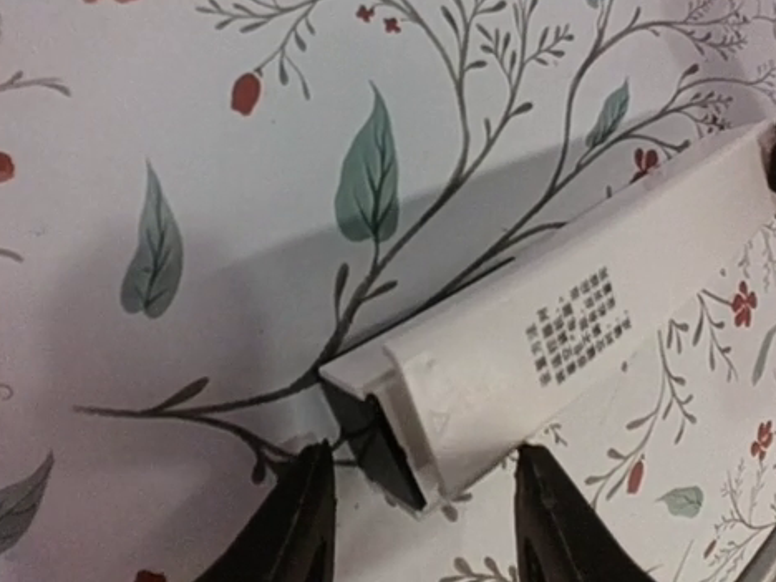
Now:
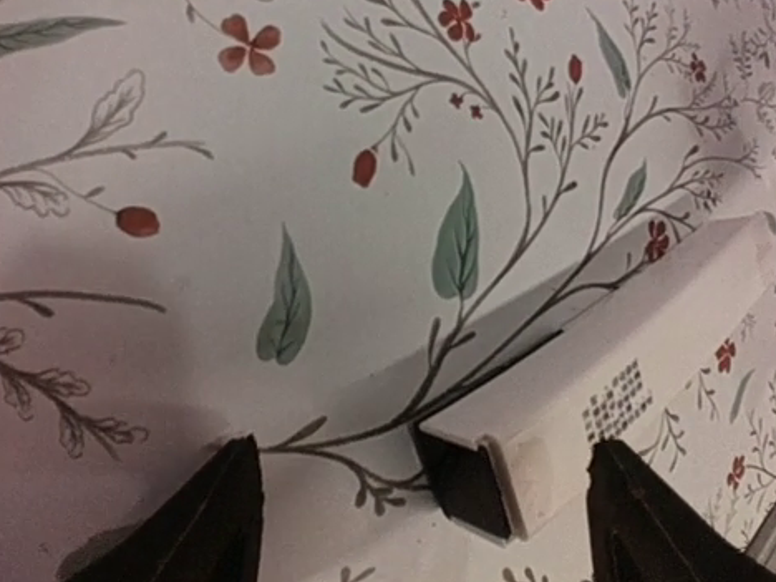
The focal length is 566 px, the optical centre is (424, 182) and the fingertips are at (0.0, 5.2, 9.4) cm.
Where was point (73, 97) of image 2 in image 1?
out of view
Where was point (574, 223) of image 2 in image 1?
[531, 150]
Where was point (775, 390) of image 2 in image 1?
out of view
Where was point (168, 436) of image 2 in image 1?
[32, 395]
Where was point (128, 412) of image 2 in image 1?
out of view
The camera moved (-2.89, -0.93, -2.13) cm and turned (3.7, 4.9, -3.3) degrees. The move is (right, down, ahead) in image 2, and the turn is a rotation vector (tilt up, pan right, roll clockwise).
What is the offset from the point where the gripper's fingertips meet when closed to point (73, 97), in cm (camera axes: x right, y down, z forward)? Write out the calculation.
Same point in image 1: out of view, so can't triangulate
Depth ≈ 8.8 cm
Right of the camera ≈ -6.4 cm
Down from the camera ≈ -1.6 cm
From the fingertips = (right, down, depth) − fingertips = (-6.4, -1.6, 8.8) − (0.0, 5.2, 9.4) = (-6.4, -6.8, -0.6) cm
If I closed now, would that point be between the fingertips? no
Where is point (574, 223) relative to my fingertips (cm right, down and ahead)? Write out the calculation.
Same point in image 1: (531, 150)
Lens distortion: small
Corrected for the turn = (531, 150) rotated by (-3.7, -4.9, 3.3) degrees = (482, 191)
Disparity in x = 482 − 574 = -92 px
Pixels from centre = 482 − 424 = 58 px
Depth = (focal length × move right − pixels from centre × move ahead) ÷ disparity = (566 × (-2.89) − 58 × (-2.13)) ÷ (-92) = (-1635.74 − (-123.54)) ÷ (-92) = -1512.2 ÷ (-92) = 16.4 cm
Right of the camera = (x − centre x) × depth ÷ focal length = (574 − 424) × 16.4 ÷ 566 = 4.3 cm
Down from the camera = (y − centre y) × depth ÷ focal length = (223 − 182) × 16.4 ÷ 566 = 1.2 cm
From the fingertips = (right, down, depth) − fingertips = (4.3, 1.2, 16.4) − (0.0, 5.2, 9.4) = (4.3, -4.0, 7.0) cm
If I closed now, would that point be between the fingertips? no
